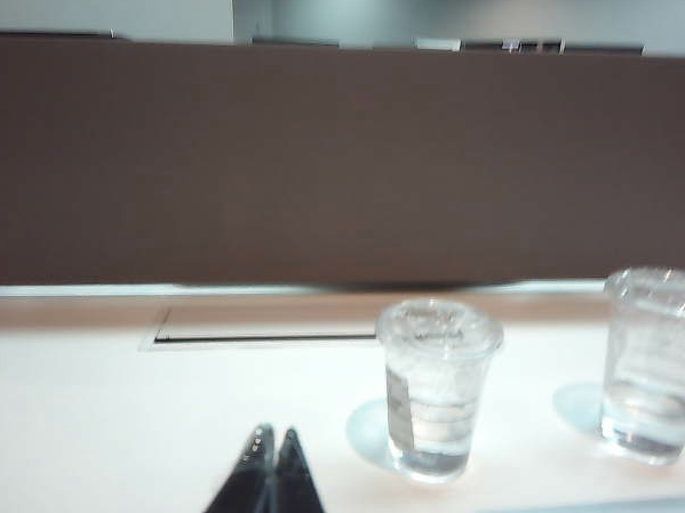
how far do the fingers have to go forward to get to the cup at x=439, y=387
Approx. 21.8 centimeters.
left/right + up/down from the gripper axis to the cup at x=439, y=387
8.9 centimeters right, 20.1 centimeters down.
